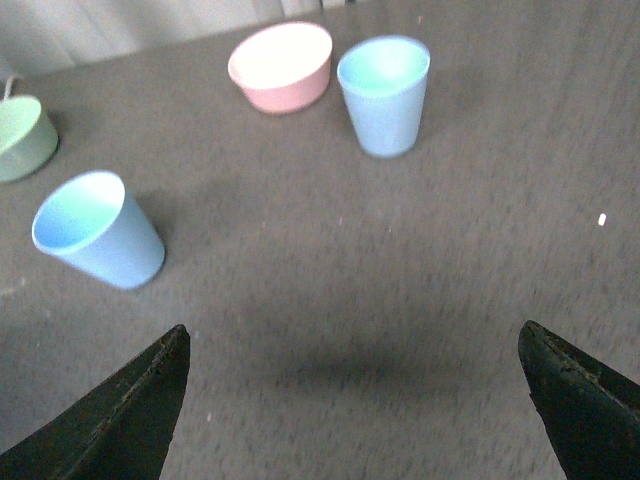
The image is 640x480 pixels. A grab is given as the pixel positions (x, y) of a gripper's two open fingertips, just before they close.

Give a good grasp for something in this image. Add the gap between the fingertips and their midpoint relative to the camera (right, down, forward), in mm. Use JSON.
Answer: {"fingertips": [[334, 99], [437, 85]], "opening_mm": 90, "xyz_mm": [56, -134, 349]}

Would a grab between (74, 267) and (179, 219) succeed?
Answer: No

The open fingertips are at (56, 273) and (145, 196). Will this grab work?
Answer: Yes

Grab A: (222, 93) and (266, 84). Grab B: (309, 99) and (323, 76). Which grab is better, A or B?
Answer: A

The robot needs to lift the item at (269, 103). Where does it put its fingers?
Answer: [[300, 73], [348, 49]]

